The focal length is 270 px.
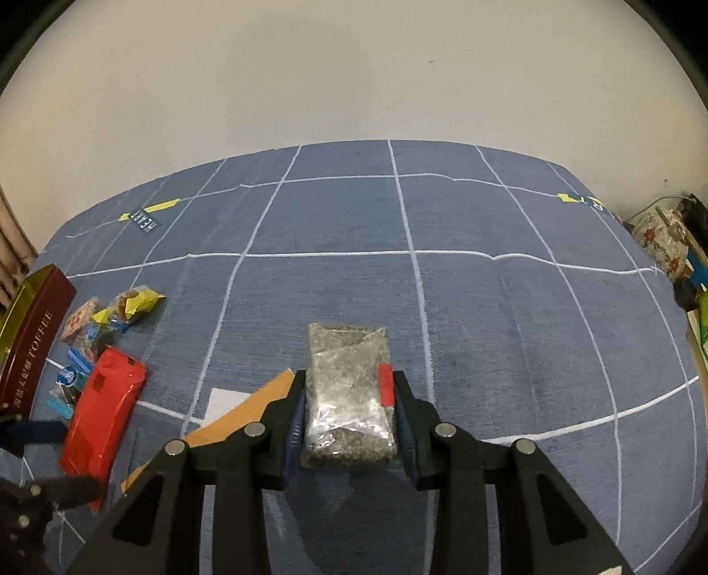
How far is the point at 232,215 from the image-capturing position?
24.3 centimetres

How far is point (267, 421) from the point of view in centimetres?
8.1

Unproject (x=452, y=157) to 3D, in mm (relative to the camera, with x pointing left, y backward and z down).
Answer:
(-133, -292, -189)

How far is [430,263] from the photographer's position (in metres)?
0.177

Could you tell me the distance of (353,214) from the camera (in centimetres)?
22.1

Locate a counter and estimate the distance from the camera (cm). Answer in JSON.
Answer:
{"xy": [509, 310], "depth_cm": 14.8}

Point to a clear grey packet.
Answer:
(348, 398)

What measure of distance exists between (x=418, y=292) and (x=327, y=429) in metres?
0.102

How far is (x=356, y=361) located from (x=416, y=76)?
368mm

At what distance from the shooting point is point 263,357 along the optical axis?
5.67 inches

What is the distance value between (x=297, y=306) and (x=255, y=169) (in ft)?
0.827

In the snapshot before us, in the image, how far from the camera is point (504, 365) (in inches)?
4.99

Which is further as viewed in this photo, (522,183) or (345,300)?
(522,183)

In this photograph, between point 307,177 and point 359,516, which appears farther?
point 307,177

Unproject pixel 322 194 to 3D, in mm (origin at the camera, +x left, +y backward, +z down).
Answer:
(26, -248, -108)

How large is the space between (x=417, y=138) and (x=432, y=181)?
13.6 cm

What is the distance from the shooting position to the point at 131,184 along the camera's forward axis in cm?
38.5

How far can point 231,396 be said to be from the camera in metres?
0.130
